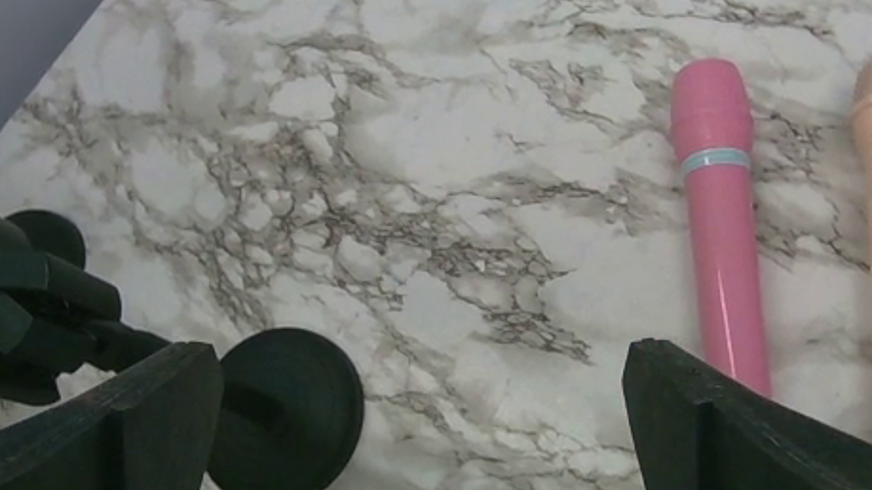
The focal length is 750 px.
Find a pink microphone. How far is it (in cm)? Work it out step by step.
Pixel: (719, 238)
Opposite edges: (689, 231), (754, 226)
Size in pixels = sqrt((754 - 689)^2 + (231 - 226)^2) = 65 px
Physical size ≈ 3.3 cm
Depth = focal length * physical size / size in pixels = 750 * 3.3 / 65 = 38.1 cm
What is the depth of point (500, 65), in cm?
51.7
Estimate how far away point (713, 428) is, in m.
0.100
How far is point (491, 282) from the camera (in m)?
0.457
